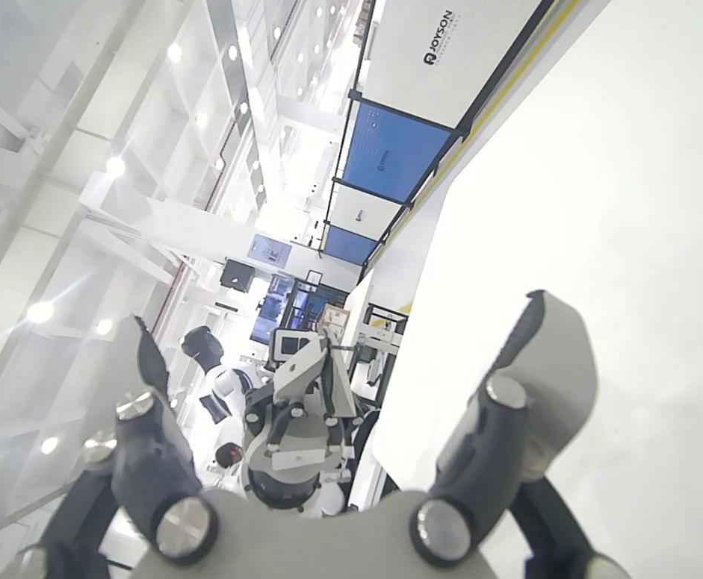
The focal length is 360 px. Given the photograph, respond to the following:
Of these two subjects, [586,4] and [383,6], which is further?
[383,6]

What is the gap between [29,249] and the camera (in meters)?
4.156

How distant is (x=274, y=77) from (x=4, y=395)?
691.7 centimetres

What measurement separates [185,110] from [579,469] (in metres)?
7.402

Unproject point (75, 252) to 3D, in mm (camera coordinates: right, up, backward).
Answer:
(-4295, 580, -4892)

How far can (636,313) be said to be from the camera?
0.227 meters

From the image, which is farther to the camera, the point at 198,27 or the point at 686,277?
the point at 198,27

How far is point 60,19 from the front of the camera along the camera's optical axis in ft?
13.844

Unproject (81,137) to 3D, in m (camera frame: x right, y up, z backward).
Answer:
(-3.889, 2.193, -4.579)

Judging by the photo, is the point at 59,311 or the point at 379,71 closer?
the point at 379,71

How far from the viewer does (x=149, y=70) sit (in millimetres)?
4925

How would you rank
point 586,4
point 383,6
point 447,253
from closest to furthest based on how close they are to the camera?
1. point 447,253
2. point 586,4
3. point 383,6

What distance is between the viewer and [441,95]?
282.5 cm

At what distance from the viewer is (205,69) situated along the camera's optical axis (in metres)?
6.186

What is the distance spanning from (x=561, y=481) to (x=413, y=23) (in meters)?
2.878

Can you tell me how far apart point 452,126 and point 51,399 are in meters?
6.538

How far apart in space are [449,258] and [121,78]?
252.39 inches

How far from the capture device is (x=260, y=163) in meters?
6.972

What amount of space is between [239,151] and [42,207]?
3.795 metres

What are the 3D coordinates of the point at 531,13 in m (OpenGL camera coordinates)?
(1.085, 1.678, -2.185)

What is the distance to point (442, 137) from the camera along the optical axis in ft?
10.542

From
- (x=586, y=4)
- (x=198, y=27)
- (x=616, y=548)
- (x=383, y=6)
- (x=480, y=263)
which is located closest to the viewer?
(x=616, y=548)

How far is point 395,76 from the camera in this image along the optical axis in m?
2.738
